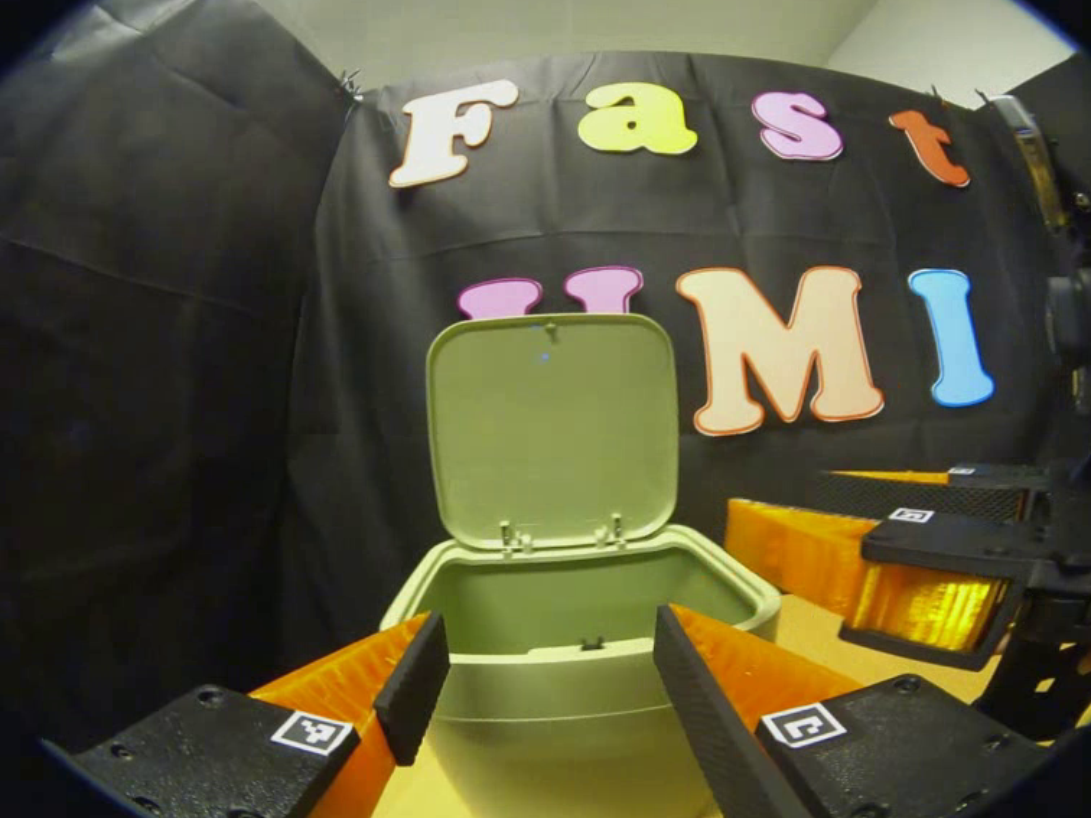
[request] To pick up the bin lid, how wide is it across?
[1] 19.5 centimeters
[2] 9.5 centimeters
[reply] 1
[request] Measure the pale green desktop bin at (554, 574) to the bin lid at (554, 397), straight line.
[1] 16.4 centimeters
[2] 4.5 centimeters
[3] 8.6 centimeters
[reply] 1
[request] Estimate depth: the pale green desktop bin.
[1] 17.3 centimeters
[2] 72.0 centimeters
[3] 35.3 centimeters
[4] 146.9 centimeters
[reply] 3
